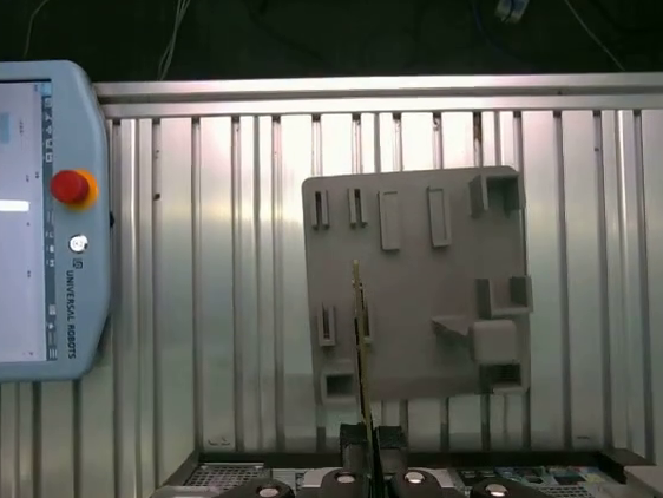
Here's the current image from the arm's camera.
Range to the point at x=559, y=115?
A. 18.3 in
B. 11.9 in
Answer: A. 18.3 in
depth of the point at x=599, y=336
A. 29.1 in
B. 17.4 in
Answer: B. 17.4 in
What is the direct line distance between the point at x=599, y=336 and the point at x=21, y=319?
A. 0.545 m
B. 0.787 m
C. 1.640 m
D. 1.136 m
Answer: A. 0.545 m
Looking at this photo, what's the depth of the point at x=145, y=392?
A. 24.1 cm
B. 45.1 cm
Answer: B. 45.1 cm
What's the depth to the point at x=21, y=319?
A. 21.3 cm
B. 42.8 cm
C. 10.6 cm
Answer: B. 42.8 cm
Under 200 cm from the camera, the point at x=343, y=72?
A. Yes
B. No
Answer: A. Yes
